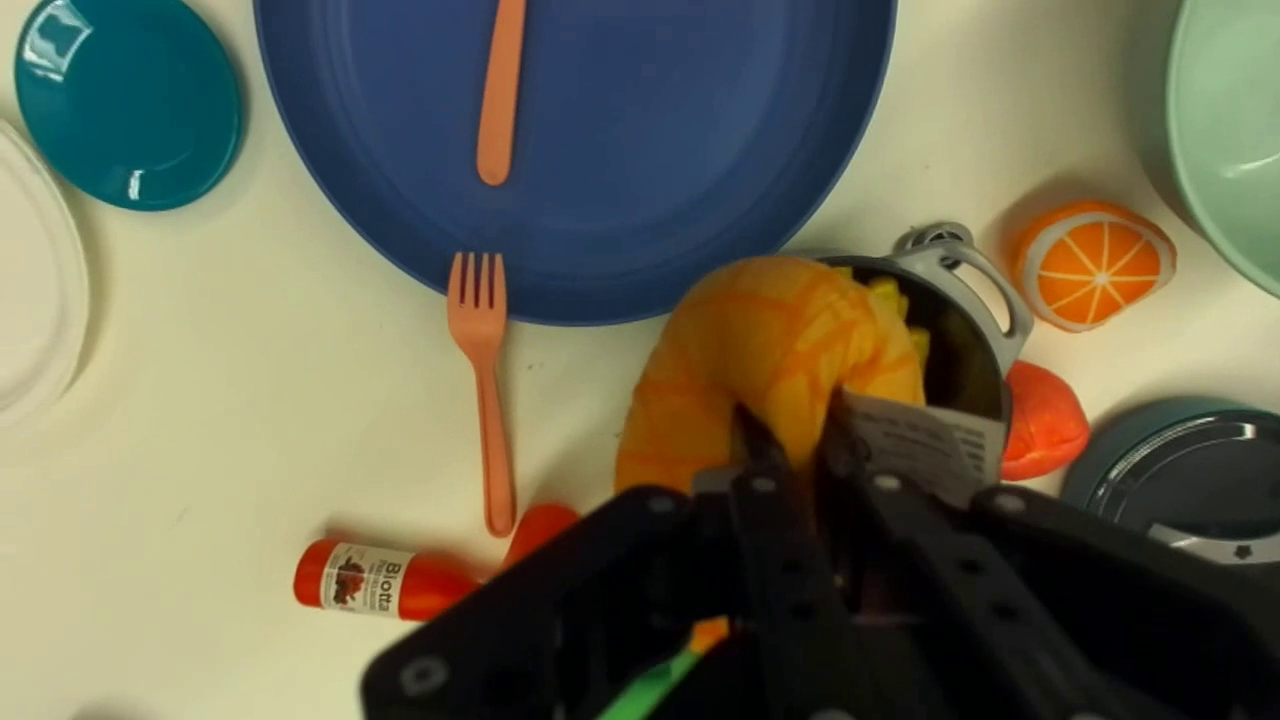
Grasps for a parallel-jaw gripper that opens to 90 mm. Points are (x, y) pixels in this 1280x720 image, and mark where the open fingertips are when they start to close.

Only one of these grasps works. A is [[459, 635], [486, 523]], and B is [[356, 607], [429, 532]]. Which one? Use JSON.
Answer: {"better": "B", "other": "slips"}

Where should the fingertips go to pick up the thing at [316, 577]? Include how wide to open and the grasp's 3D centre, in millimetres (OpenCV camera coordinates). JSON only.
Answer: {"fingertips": [[416, 629], [424, 513]], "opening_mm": 67, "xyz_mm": [-115, 108, 377]}

